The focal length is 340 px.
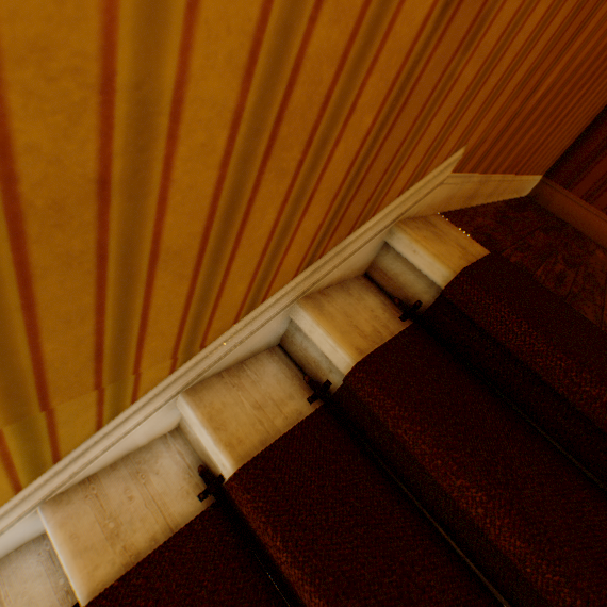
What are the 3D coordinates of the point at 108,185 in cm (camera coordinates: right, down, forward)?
(-22, -13, 39)

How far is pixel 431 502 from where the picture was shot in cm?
91

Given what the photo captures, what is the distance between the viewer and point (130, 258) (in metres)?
0.49

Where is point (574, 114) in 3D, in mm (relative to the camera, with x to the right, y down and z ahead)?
(1416, -985, 1843)

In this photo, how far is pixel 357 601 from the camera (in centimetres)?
71

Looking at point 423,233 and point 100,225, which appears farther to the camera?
point 423,233

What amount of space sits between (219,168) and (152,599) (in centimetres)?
93

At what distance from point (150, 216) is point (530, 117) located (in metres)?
1.51

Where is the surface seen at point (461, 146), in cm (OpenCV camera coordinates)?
(48, -48, 106)

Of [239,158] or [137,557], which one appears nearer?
[239,158]

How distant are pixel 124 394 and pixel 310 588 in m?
0.58

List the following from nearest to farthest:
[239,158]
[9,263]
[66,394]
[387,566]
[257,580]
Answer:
1. [9,263]
2. [239,158]
3. [66,394]
4. [387,566]
5. [257,580]

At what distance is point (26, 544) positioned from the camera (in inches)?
35.4

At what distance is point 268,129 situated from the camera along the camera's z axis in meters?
0.50

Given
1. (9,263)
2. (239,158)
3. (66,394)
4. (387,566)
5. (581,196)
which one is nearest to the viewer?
(9,263)

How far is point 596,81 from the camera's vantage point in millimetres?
1661

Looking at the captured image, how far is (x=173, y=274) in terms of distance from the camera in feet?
1.88

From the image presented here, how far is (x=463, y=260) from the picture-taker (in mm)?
1108

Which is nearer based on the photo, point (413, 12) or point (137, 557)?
point (413, 12)

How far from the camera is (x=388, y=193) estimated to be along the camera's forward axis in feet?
3.07

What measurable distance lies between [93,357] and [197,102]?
44 cm

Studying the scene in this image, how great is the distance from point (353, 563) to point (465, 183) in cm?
131

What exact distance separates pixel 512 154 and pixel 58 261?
179 centimetres
